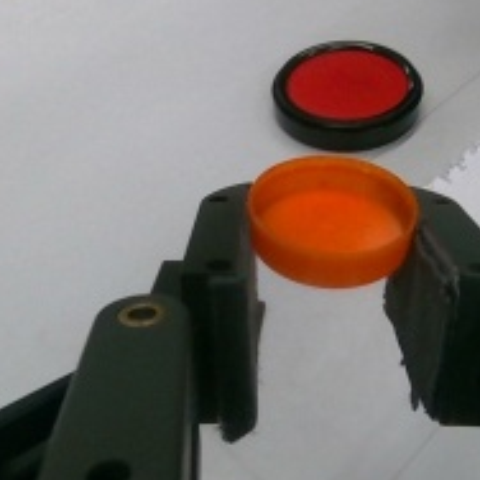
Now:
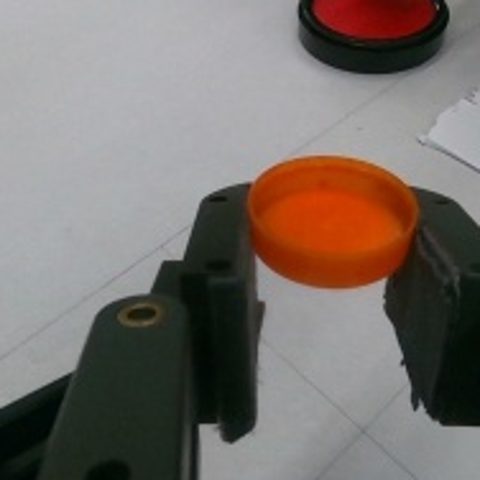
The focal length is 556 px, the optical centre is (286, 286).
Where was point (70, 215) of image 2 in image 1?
[41, 316]
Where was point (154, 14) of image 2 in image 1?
[133, 95]
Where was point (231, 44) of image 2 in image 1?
[207, 125]
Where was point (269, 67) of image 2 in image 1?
[244, 149]
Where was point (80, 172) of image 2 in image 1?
[53, 268]
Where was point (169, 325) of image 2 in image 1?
on the gripper
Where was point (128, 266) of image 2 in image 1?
hidden
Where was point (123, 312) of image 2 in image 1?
on the gripper
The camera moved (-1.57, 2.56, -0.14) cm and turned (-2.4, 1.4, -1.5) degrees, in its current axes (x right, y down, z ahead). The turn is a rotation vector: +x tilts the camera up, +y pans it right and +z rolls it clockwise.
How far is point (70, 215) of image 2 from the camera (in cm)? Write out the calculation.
Match in image 1: (41, 316)
Lens distortion: small
With the camera's turn undone = (41, 316) rotated by (2.4, -1.4, 1.5) degrees = (24, 286)
Disparity in y = 286 - 215 = 71 px
Pixels from centre = 286 - 286 = 0 px
Depth = (focal length * move down - pixels from centre * move ahead) / disparity = (556 * 2.56 - 0 * (-0.14)) / 71 = (1423.36 - 0) / 71 = 1423.36 / 71 = 20.0 cm
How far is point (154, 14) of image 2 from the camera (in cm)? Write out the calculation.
Match in image 1: (133, 95)
Lens distortion: small
With the camera's turn undone = (133, 95) rotated by (2.4, -1.4, 1.5) degrees = (121, 63)
Disparity in y = 63 - 14 = 49 px
Pixels from centre = 63 - 286 = -223 px
Depth = (focal length * move down - pixels from centre * move ahead) / disparity = (556 * 2.56 - (-223) * (-0.14)) / 49 = (1423.36 - 31.22) / 49 = 1392.14 / 49 = 28.4 cm
